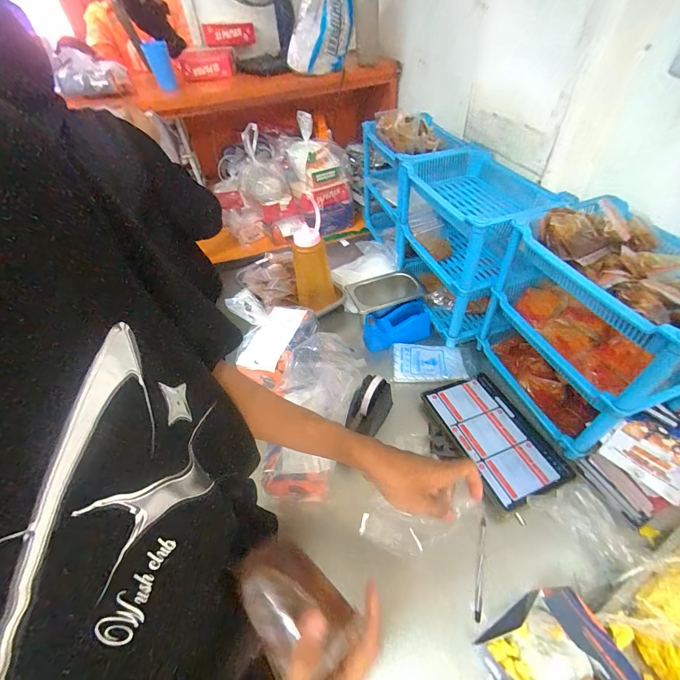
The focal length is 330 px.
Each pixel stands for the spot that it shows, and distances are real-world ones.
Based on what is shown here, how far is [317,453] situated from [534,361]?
0.510 metres

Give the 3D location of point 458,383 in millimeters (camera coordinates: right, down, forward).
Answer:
(244, 90, 667)

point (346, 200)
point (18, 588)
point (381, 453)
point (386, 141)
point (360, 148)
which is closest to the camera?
point (18, 588)

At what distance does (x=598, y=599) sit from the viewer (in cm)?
41.9

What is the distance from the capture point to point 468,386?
0.661 meters

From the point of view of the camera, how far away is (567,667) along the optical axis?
36.2 cm

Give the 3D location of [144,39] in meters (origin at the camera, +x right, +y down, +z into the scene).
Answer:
(-0.608, -0.936, 1.070)

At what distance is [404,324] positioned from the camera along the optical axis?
748mm

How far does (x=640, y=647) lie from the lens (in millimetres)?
391

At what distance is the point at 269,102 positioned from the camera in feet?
3.718

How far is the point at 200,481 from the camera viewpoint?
0.270 m

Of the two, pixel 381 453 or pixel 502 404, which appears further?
pixel 502 404

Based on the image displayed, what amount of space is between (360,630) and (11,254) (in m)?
0.821

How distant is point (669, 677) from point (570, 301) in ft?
1.658

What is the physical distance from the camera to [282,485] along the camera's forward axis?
1.759ft

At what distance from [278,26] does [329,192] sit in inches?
24.00

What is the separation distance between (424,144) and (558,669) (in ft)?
2.857

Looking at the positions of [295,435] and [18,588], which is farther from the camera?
[295,435]

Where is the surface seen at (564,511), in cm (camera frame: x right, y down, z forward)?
(32.0, 24.4, 45.3)

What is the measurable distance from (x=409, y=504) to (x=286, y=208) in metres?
0.968

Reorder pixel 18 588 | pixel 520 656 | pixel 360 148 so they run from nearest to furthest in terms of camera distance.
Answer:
pixel 18 588 < pixel 520 656 < pixel 360 148

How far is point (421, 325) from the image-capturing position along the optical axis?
29.49 inches
